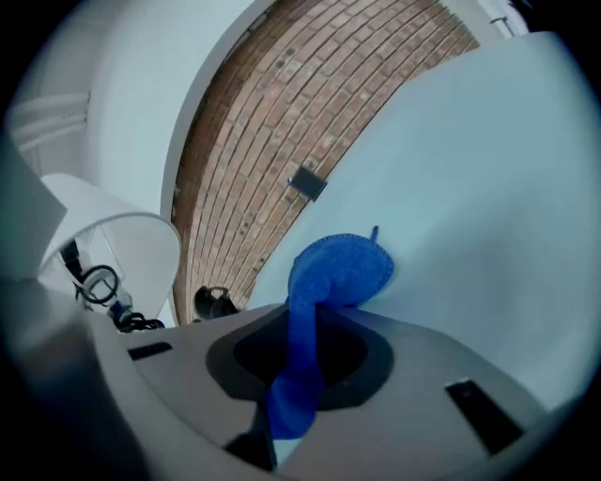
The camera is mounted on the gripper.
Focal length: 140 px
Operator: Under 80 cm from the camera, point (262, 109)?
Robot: yes
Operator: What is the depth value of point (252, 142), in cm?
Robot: 53.1 cm
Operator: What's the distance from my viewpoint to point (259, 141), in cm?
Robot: 52.9 cm
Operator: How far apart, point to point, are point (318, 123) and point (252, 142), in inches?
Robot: 11.5 in
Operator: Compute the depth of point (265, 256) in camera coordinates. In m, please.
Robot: 0.840 m
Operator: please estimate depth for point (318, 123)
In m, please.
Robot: 0.483 m
